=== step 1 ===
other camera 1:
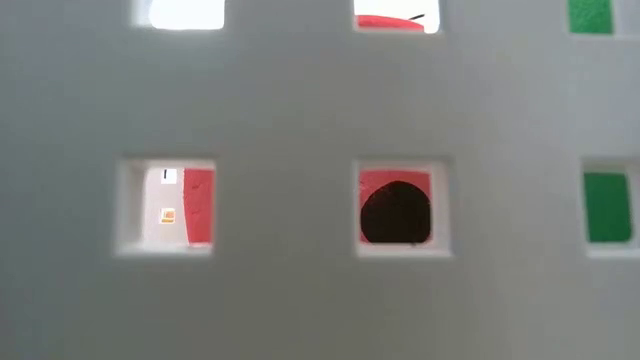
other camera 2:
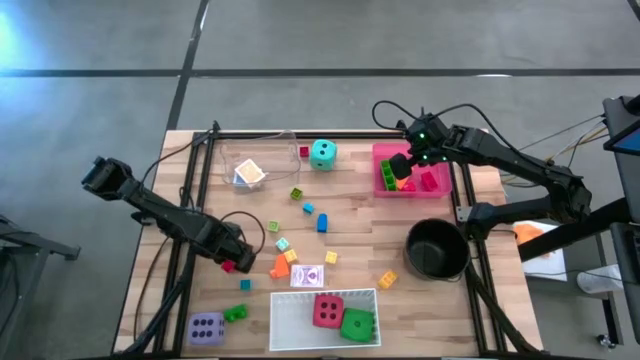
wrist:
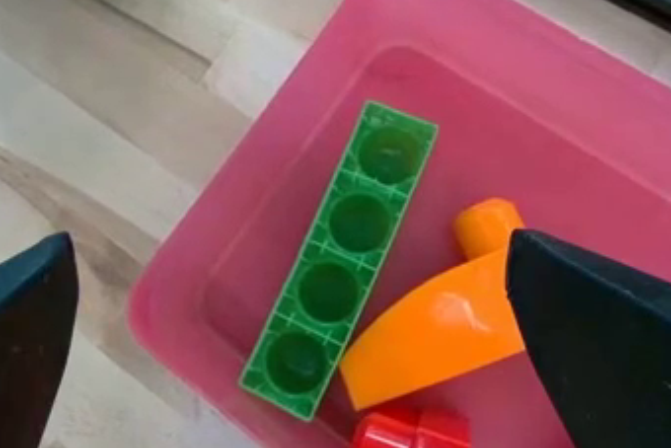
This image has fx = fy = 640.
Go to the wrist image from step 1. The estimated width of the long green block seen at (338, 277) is 3.2 cm.
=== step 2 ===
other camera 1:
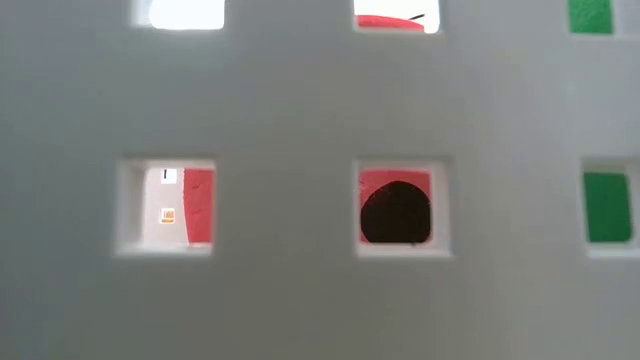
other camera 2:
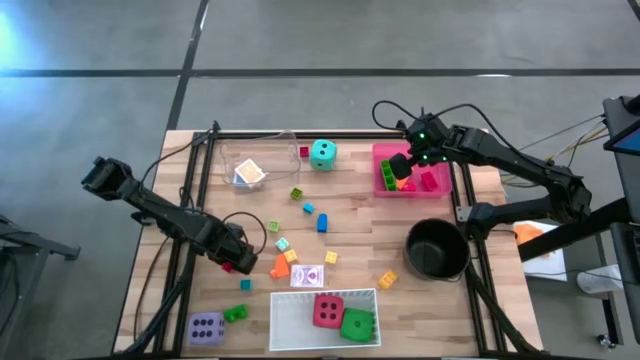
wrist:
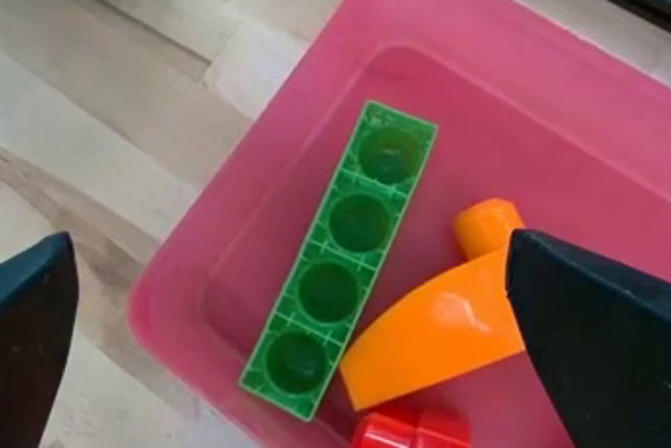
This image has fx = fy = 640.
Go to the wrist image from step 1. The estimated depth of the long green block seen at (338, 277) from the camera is 25.8 cm.
